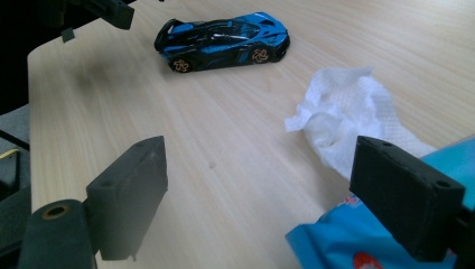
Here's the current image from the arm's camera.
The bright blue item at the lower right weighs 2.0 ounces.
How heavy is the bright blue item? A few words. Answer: 2.0 ounces
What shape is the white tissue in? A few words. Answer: Crumpled and irregular
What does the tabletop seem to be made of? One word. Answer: Wood
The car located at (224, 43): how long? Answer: around 14.9 centimeters
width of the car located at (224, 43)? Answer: around 5.6 centimeters
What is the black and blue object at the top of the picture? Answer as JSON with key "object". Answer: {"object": "toy car"}
